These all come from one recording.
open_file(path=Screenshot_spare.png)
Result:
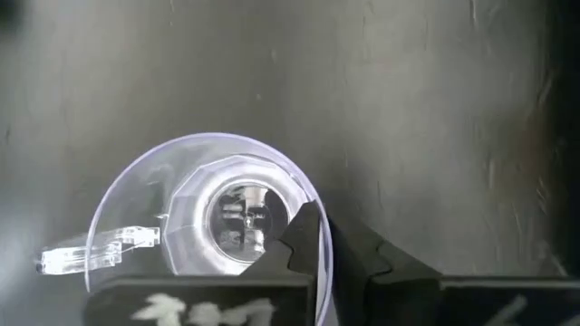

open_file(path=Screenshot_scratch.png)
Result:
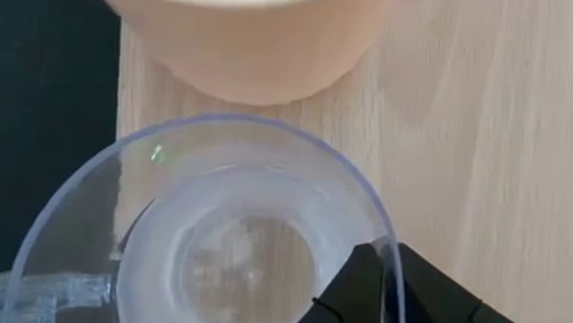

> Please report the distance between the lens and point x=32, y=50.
17.7 centimetres
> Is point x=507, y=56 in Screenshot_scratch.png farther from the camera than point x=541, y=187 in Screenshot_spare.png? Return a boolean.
true
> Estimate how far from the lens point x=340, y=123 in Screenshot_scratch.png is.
16.8 centimetres
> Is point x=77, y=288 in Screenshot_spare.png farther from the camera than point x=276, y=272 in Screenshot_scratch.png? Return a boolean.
true
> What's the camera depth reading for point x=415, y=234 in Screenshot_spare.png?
15.4 centimetres
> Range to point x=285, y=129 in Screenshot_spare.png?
16.5 centimetres
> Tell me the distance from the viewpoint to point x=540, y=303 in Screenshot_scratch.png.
16.1 centimetres
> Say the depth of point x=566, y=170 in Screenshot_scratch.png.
16.8 centimetres
